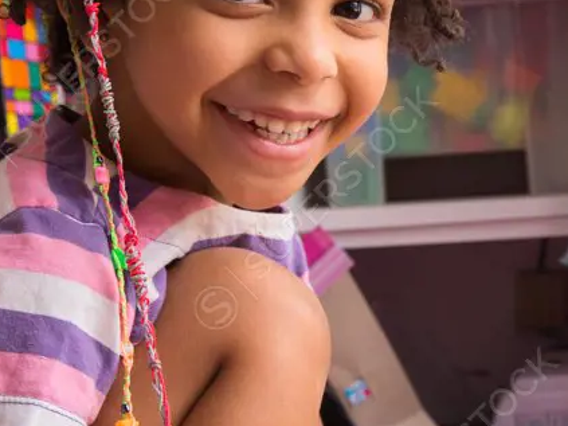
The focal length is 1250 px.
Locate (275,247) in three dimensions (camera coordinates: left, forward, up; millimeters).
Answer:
(4, 705, -20)

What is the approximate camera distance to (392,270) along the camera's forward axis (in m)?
1.66

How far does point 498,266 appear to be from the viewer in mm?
1631

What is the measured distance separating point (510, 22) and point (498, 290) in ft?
1.39

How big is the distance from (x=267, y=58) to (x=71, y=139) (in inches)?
4.6

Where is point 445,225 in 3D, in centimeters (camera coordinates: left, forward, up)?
(-17, 130, -1)

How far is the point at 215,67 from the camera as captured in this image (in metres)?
0.62

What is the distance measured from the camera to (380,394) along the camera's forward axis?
4.33 feet

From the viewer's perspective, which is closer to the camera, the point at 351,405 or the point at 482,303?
the point at 351,405

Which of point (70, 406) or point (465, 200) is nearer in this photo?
point (70, 406)

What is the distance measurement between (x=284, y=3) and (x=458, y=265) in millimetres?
1054

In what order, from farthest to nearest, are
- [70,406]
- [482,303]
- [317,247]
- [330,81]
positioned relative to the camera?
[482,303] > [317,247] > [330,81] > [70,406]

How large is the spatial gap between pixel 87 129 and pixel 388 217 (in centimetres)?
66

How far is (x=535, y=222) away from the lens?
1.28 metres

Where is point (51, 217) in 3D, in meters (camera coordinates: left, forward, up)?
(0.11, 0.60, 0.00)

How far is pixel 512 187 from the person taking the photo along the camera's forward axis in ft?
4.47

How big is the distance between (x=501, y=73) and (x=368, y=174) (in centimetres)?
18

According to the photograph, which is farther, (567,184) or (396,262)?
(396,262)

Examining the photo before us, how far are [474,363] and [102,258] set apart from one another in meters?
1.10

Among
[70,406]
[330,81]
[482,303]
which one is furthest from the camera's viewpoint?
[482,303]

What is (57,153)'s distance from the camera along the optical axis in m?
0.65

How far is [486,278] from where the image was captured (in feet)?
5.36

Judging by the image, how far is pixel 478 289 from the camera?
5.37 ft
